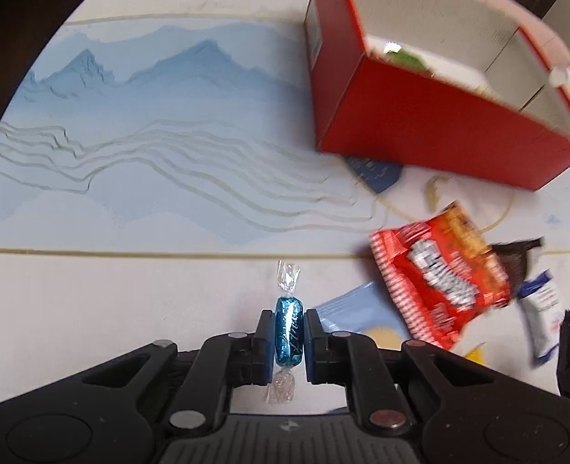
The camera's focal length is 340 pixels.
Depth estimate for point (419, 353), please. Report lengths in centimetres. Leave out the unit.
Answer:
8.8
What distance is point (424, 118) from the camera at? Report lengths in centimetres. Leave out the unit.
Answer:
22.9
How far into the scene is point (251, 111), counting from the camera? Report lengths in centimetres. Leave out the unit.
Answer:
28.4
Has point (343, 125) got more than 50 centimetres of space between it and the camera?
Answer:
nope
